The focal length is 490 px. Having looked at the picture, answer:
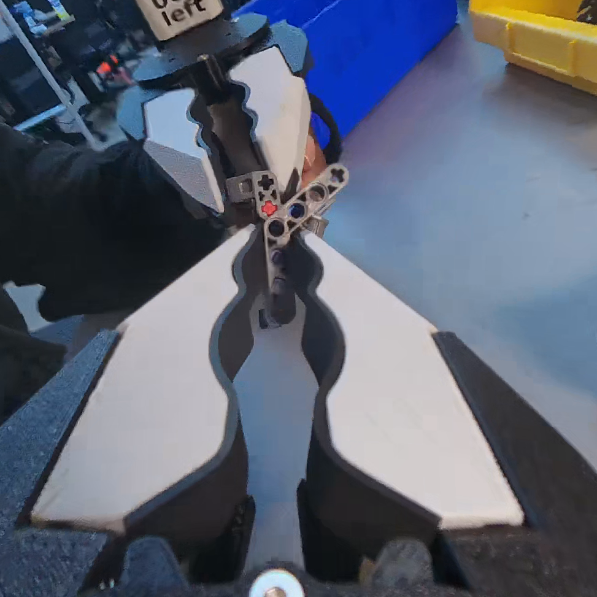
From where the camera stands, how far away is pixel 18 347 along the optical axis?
0.292 meters

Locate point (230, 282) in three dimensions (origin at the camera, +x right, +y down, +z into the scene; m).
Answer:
(-0.015, -0.004, 0.108)

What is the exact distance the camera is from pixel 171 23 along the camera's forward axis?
9.88 inches

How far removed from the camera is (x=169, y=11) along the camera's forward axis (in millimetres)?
246

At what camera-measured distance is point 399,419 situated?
3.07 inches

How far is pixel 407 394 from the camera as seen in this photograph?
0.271 ft

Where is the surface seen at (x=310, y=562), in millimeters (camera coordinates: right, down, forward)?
(3, 96, 185)

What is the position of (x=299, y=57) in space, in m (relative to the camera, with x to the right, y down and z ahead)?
(0.000, -0.100, 0.201)

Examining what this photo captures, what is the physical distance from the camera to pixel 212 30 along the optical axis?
25.0 centimetres

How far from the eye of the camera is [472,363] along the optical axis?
0.089 metres

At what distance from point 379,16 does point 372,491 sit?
1.526 ft

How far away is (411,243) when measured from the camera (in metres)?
0.299

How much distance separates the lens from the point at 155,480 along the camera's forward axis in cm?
6.8
